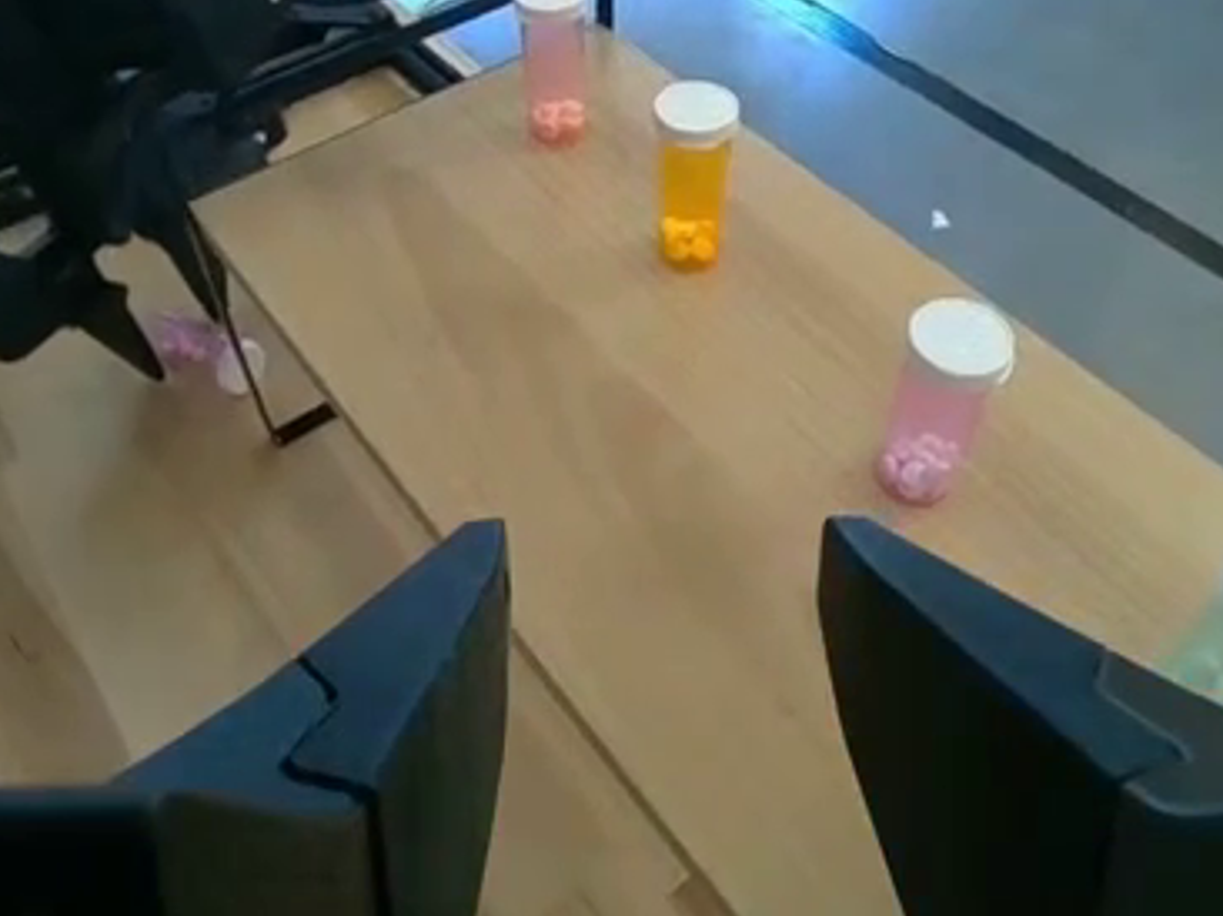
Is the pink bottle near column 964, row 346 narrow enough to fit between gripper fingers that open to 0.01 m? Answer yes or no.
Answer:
No
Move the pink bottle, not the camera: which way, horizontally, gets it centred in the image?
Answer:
Left
